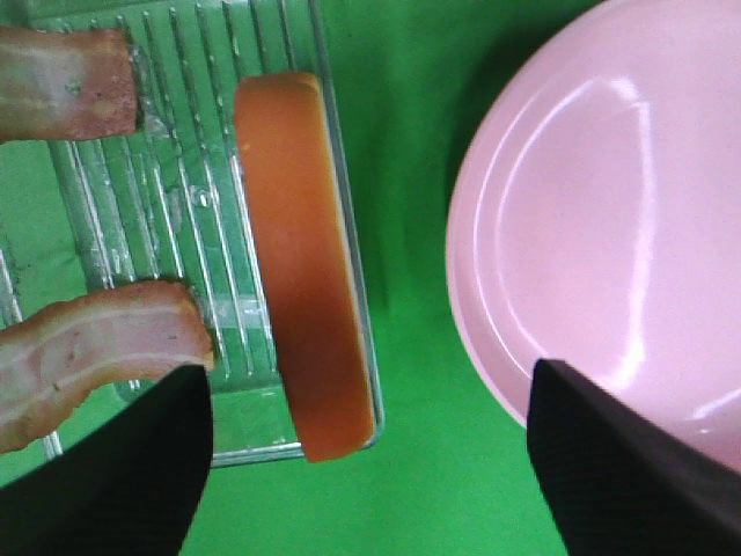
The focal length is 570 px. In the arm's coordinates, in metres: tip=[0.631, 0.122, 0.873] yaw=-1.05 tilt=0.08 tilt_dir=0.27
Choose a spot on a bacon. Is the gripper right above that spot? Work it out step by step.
Bacon: pixel (137, 330)
Going straight down, the gripper lands at: (357, 237)
Gap right in the picture ≈ -0.099 m
Gap up in the picture ≈ -0.046 m
Picture right, in the arm's axes = (cos(yaw), sin(yaw)) = (cos(-1.05), sin(-1.05)) = (0.498, -0.867)
Picture up, in the arm's axes = (-sin(yaw), cos(yaw)) = (0.867, 0.498)
Move = gap right × picture right + gap up × picture up = -0.099 × (0.498, -0.867) + (-0.046) × (0.867, 0.498) = (-0.089, 0.063) m
Goal = tip + move = (0.631, 0.122) + (-0.089, 0.063) = (0.542, 0.185) m
Length of the move = √((-0.089)² + 0.063²) = 0.109 m
Lined up (within 0.02 m)? 0.109 ≥ 0.02, so no
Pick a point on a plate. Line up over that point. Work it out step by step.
Plate: pixel (595, 217)
Going straight down, the gripper lands at: (357, 237)
Gap right in the picture ≈ 0.102 m
Gap up in the picture ≈ 0.012 m
Picture right, in the arm's axes = (cos(yaw), sin(yaw)) = (cos(-1.05), sin(-1.05)) = (0.498, -0.867)
Picture up, in the arm's axes = (-sin(yaw), cos(yaw)) = (0.867, 0.498)
Move = gap right × picture right + gap up × picture up = 0.102 × (0.498, -0.867) + 0.012 × (0.867, 0.498) = (0.061, -0.082) m
Goal = tip + move = (0.631, 0.122) + (0.061, -0.082) = (0.692, 0.040) m
Length of the move = √(0.061² + (-0.082)²) = 0.102 m
Lined up to begin with (within 0.02 m)? 0.102 ≥ 0.02, so no
